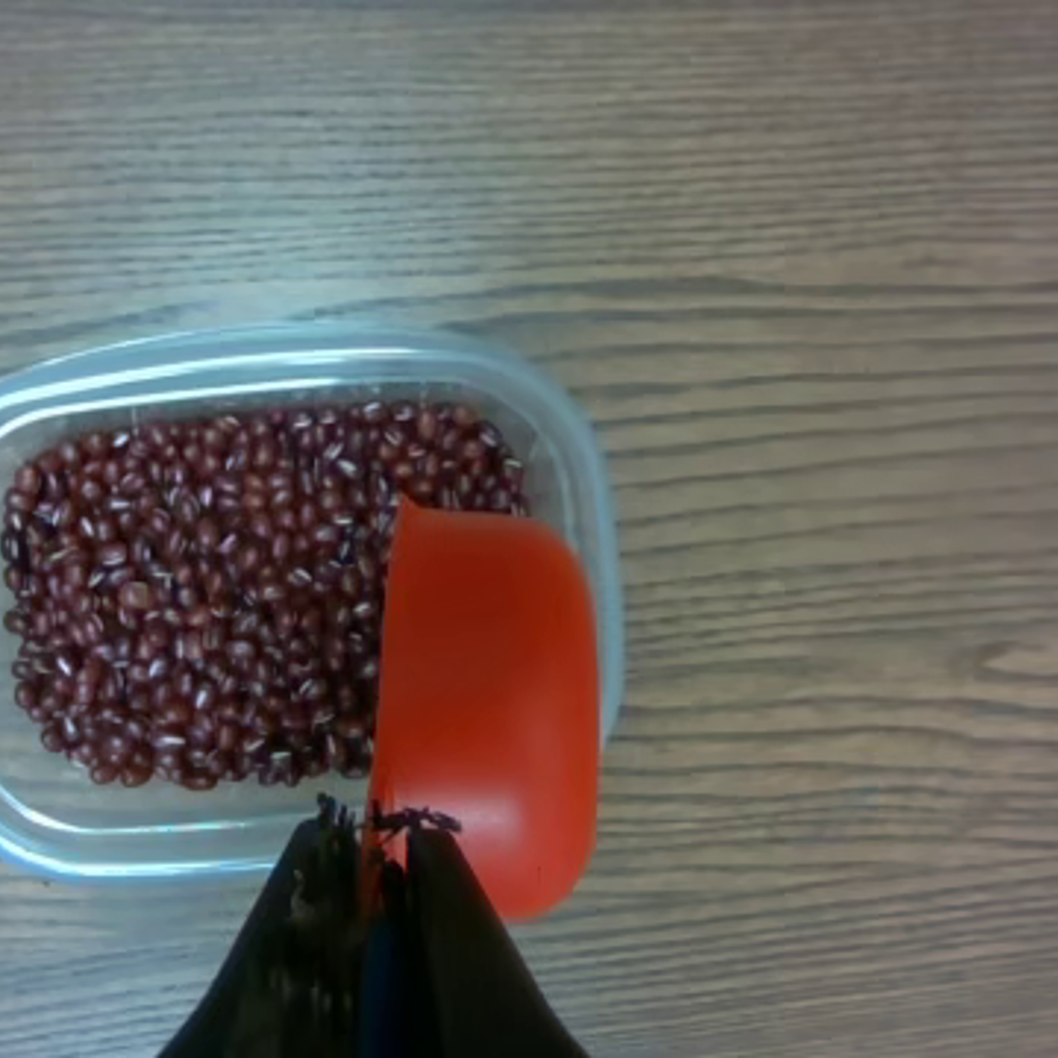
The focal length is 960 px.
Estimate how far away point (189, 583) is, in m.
0.234
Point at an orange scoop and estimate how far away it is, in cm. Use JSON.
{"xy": [489, 633], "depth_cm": 12.8}
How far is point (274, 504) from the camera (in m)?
0.239
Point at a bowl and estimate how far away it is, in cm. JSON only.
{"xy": [72, 827], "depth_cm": 21.4}
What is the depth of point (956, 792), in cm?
30.2
